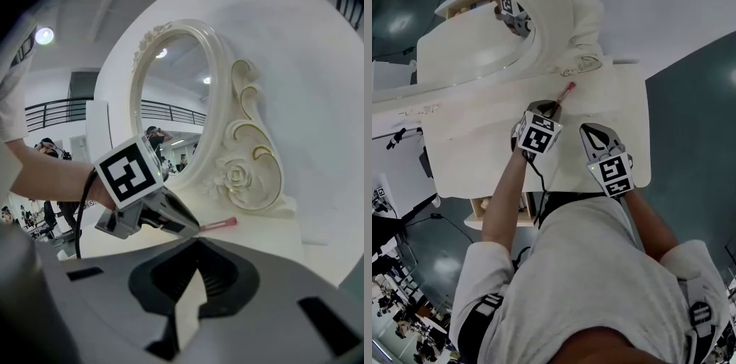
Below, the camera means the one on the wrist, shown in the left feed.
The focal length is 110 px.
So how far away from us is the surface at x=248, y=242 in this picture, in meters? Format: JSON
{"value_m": 0.142}

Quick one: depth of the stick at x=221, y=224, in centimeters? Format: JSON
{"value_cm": 19.9}

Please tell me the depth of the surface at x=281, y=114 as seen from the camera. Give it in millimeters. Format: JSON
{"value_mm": 119}

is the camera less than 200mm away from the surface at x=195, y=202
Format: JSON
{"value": false}

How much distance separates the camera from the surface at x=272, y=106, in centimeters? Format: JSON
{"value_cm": 12.5}

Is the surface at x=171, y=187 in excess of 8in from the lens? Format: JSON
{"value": true}

